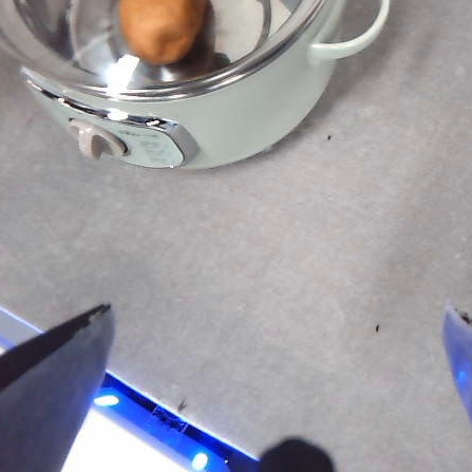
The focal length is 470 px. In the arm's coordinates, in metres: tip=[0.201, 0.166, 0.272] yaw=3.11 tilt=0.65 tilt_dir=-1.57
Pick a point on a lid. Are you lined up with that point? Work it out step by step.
Lid: pixel (55, 21)
Where the gripper would land if lowered vertically: (293, 353)
Error right in the picture ≈ -0.181 m
Error up in the picture ≈ 0.239 m
Picture right, in the arm's axes = (cos(yaw), sin(yaw)) = (cos(3.11), sin(3.11)) = (-1.000, 0.032)
Picture up, in the arm's axes = (-sin(yaw), cos(yaw)) = (-0.032, -1.000)
Move = error right × picture right + error up × picture up = -0.181 × (-1.000, 0.032) + 0.239 × (-0.032, -1.000) = (0.173, -0.245) m
New position = tip + move = (0.201, 0.166) + (0.173, -0.245) = (0.374, -0.079) m
Distance to move = √(0.173² + (-0.245)²) = 0.300 m
Lined up (within 0.02 m)? 0.300 ≥ 0.02, so no
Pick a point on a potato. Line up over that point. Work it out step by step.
Potato: pixel (161, 10)
Where the gripper would land if lowered vertically: (293, 353)
Error right in the picture ≈ -0.091 m
Error up in the picture ≈ 0.222 m
Picture right, in the arm's axes = (cos(yaw), sin(yaw)) = (cos(3.11), sin(3.11)) = (-1.000, 0.032)
Picture up, in the arm's axes = (-sin(yaw), cos(yaw)) = (-0.032, -1.000)
Move = error right × picture right + error up × picture up = -0.091 × (-1.000, 0.032) + 0.222 × (-0.032, -1.000) = (0.084, -0.225) m
New position = tip + move = (0.201, 0.166) + (0.084, -0.225) = (0.285, -0.059) m
Distance to move = √(0.084² + (-0.225)²) = 0.240 m
Lined up already (within 0.02 m)? 0.240 ≥ 0.02, so no
